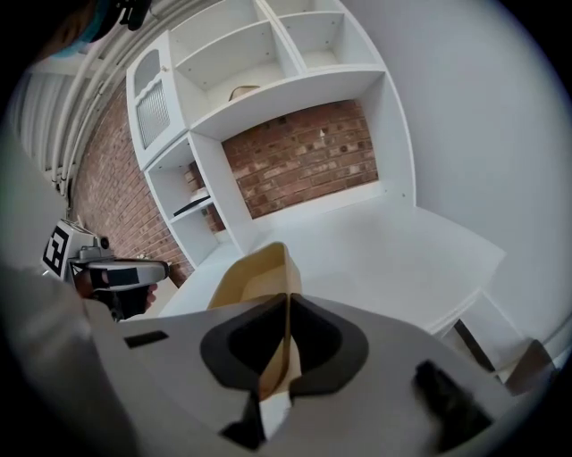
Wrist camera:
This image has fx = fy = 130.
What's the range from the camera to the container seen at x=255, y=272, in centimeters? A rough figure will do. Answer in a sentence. The camera sees the container seen at x=255, y=272 at a depth of 20 centimeters.
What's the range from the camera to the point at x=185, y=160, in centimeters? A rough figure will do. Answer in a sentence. The camera sees the point at x=185, y=160 at a depth of 51 centimeters.
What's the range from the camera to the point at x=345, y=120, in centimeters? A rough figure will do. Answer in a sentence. The camera sees the point at x=345, y=120 at a depth of 58 centimeters.
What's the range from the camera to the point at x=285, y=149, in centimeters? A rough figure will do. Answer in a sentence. The camera sees the point at x=285, y=149 at a depth of 65 centimeters.
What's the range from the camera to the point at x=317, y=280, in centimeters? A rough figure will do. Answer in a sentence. The camera sees the point at x=317, y=280 at a depth of 30 centimeters.
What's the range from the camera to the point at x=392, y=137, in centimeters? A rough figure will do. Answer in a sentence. The camera sees the point at x=392, y=137 at a depth of 39 centimeters.
